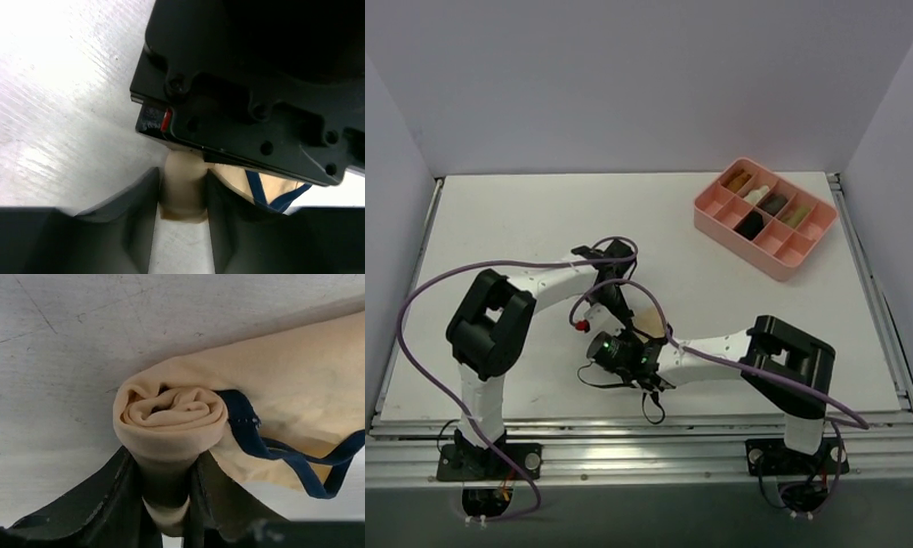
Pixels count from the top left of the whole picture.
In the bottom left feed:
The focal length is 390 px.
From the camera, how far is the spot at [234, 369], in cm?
Around 12.2 centimeters
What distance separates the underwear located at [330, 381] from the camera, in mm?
Around 133 millimeters
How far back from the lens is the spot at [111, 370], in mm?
Around 120 millimeters
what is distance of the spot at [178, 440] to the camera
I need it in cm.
Around 11.3 centimeters
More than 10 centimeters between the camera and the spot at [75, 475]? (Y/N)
Y
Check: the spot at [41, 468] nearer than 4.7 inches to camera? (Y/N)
N
